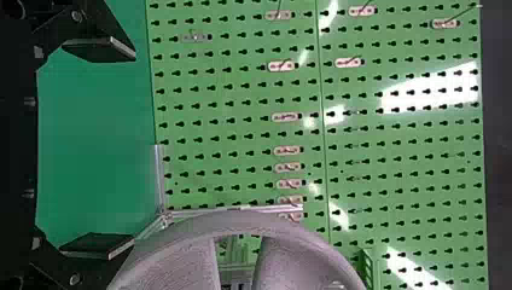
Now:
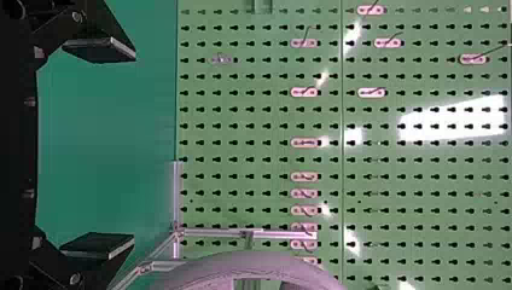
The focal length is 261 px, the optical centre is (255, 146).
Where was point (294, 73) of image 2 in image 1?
[270, 47]
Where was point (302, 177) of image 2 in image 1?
[285, 151]
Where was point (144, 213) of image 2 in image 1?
[127, 197]
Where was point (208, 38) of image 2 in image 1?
[179, 15]
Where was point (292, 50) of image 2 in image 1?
[267, 23]
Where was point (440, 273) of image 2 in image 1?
[419, 232]
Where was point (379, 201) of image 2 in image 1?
[361, 169]
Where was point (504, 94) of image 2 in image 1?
[474, 57]
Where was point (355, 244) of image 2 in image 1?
[340, 212]
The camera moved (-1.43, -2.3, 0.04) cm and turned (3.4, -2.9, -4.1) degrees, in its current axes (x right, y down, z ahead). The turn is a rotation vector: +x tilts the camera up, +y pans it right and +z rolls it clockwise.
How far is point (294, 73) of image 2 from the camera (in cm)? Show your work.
Same point in image 1: (270, 47)
Lens distortion: small
Without the rotation = (270, 47) rotated by (-3.4, 2.9, 4.1) degrees = (289, 66)
Parallax in y = 66 - 73 = -7 px, too small to triangulate
Estimated depth: about 77.9 cm
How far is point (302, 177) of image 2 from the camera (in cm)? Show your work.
Same point in image 1: (285, 151)
Lens distortion: small
Without the rotation = (285, 151) rotated by (-3.4, 2.9, 4.1) degrees = (298, 169)
Parallax in y = 169 - 177 = -8 px, too small to triangulate
Estimated depth: about 77.2 cm
